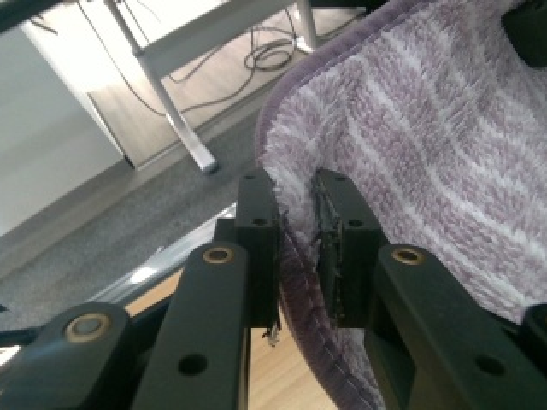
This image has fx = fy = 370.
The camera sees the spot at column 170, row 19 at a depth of 1.57m.
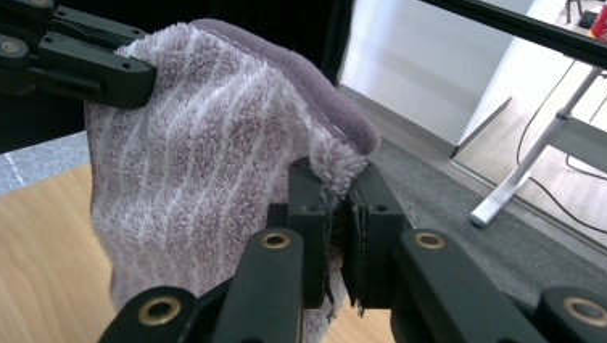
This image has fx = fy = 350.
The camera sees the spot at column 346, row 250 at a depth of 0.09m.
